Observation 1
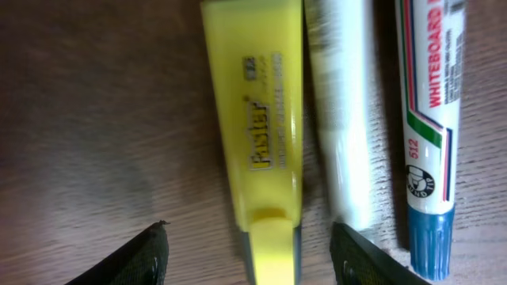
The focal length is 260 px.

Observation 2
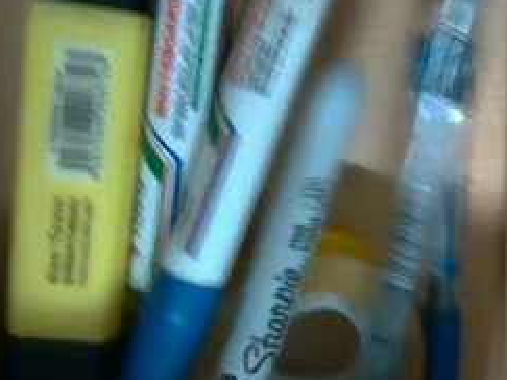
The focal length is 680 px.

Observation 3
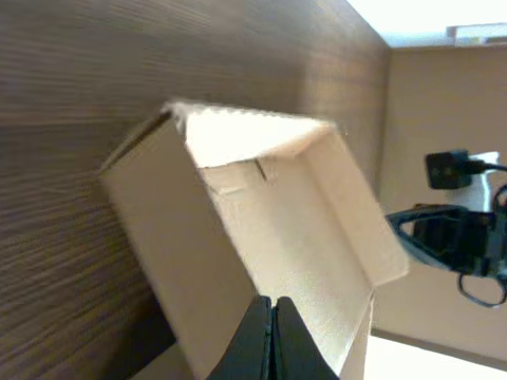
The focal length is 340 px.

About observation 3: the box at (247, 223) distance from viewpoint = 0.208 metres
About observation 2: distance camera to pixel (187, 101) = 0.151 metres
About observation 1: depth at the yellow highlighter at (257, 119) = 0.075 metres
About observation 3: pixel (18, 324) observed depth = 0.132 metres
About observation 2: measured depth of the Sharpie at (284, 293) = 0.155 metres
